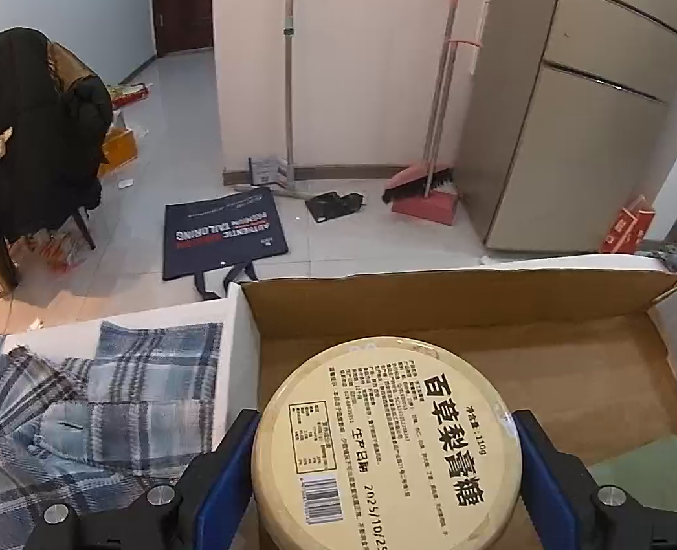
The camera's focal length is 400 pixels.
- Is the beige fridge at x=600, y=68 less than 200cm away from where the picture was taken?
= yes
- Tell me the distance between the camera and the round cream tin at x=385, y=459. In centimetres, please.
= 8.5
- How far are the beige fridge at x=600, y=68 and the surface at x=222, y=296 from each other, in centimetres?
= 129.9
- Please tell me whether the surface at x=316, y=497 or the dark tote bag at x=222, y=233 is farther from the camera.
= dark tote bag at x=222, y=233
